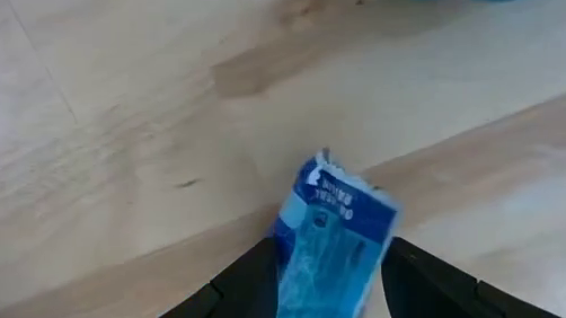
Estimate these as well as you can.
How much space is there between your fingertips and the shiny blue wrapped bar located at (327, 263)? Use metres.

0.010 meters

